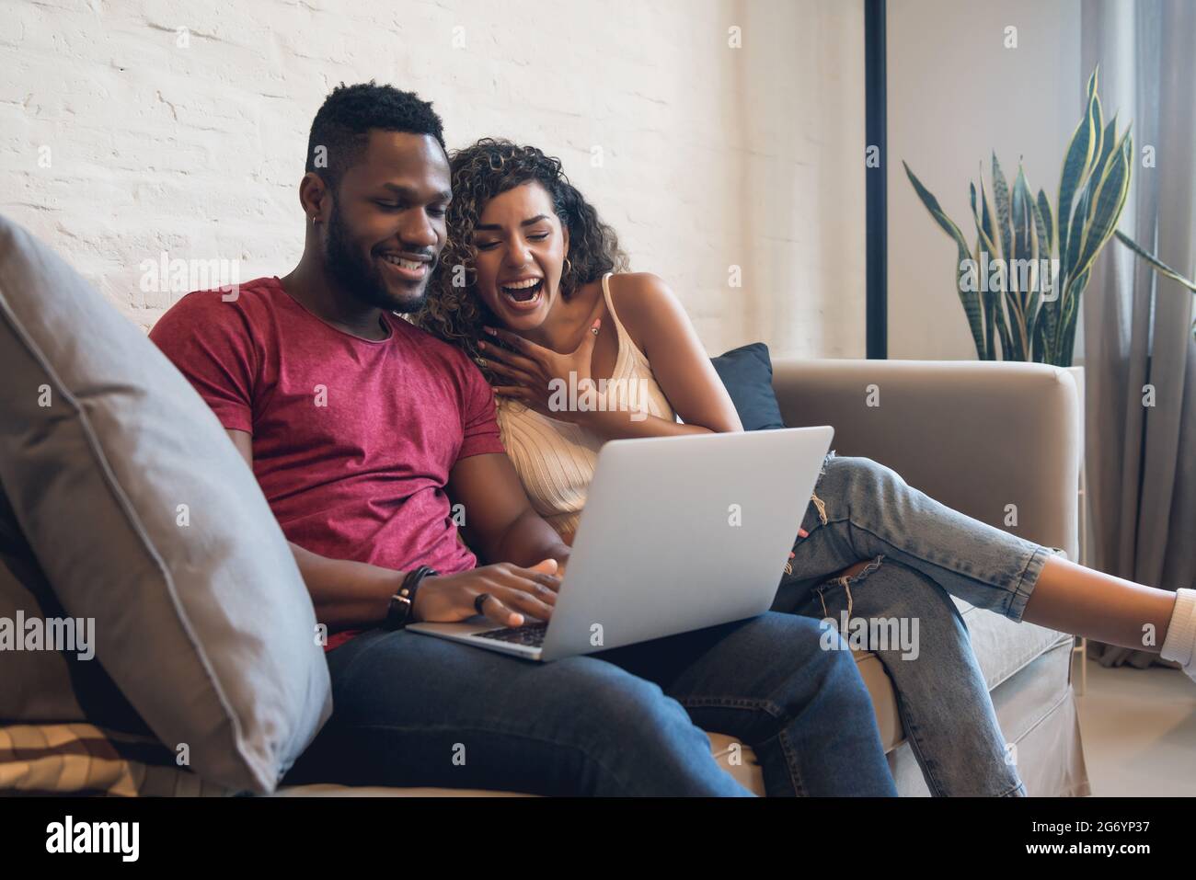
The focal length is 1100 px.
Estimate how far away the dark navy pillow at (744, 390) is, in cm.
219.7
